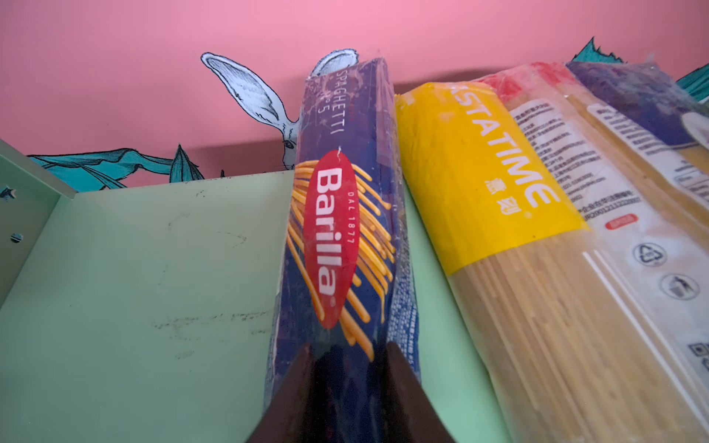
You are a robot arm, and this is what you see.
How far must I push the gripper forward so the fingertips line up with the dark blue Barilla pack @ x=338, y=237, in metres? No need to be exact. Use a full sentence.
Looking down the gripper's axis, the fingertips are behind the dark blue Barilla pack @ x=338, y=237 by 0.03 metres.
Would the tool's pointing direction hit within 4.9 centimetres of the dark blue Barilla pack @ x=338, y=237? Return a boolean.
True
